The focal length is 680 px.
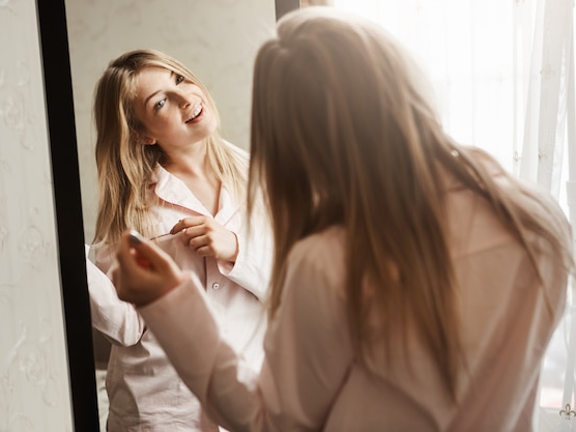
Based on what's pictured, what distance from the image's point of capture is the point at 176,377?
1156mm

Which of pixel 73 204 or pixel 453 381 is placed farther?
pixel 73 204

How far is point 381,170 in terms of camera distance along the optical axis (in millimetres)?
897

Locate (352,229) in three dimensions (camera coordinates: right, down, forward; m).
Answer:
(0.09, 0.02, 0.90)

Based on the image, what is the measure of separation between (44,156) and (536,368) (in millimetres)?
944

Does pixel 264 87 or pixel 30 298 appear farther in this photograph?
pixel 30 298

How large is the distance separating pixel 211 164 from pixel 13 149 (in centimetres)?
44

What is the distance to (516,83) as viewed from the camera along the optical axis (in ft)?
3.53

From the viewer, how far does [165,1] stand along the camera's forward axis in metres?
1.14

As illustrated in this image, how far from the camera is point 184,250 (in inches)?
43.5

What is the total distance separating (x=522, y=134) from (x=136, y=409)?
31.8 inches

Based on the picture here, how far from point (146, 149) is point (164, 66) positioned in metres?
0.14

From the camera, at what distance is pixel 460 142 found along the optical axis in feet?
3.30

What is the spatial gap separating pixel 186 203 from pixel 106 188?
0.17m

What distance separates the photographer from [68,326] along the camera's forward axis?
1303 mm

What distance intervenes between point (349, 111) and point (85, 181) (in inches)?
22.0

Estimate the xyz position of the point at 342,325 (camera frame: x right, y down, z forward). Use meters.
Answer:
(0.07, 0.15, 0.90)

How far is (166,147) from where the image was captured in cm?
112

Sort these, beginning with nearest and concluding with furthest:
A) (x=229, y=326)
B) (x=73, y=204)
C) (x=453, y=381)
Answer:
1. (x=453, y=381)
2. (x=229, y=326)
3. (x=73, y=204)

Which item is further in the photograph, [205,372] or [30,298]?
[30,298]

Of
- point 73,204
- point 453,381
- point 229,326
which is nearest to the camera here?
point 453,381

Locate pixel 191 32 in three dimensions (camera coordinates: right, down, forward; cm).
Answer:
(-16, -30, 113)

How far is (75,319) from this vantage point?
130 centimetres
